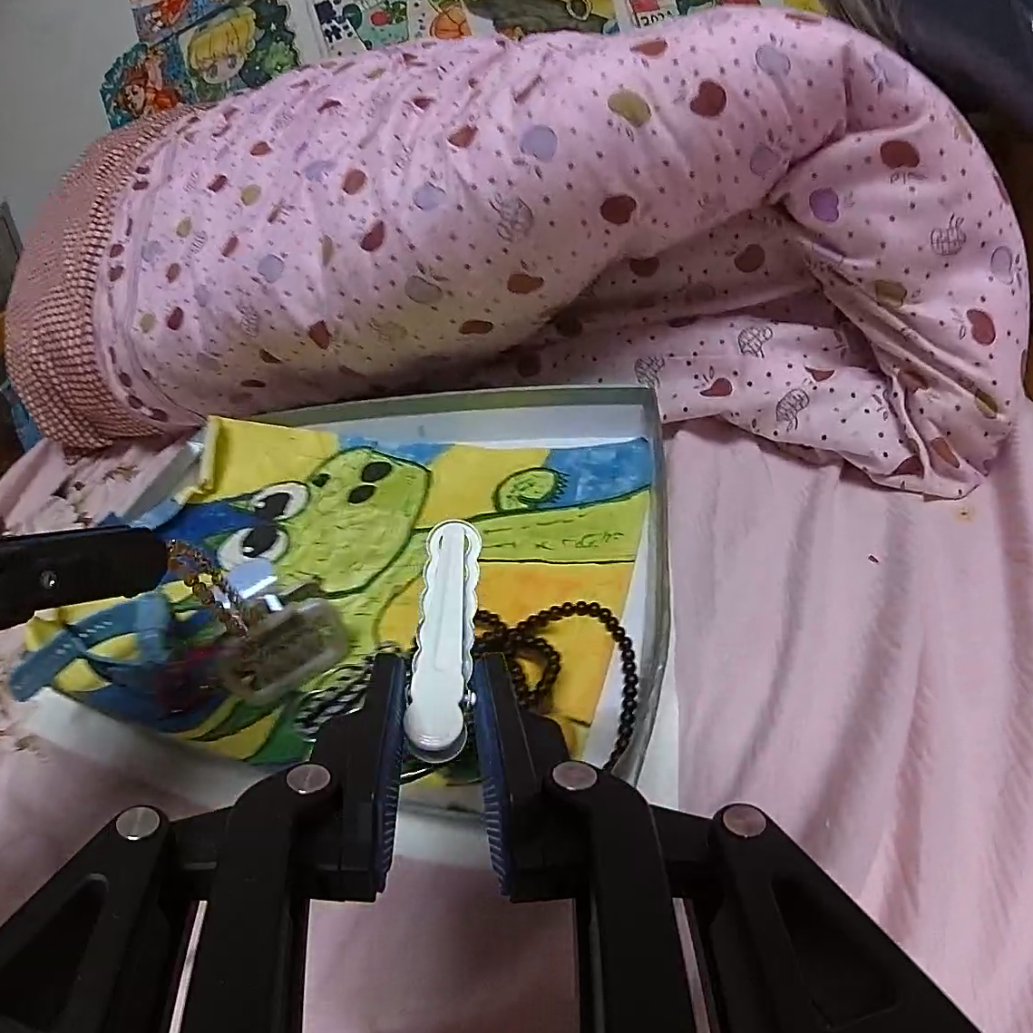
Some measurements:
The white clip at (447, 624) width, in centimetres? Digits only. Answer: 1.4
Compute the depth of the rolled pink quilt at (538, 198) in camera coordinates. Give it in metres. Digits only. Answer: 0.234
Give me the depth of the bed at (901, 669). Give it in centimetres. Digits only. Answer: 15.7
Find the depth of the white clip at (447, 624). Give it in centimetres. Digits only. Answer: 13.2
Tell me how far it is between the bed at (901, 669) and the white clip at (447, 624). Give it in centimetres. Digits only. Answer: 18.4
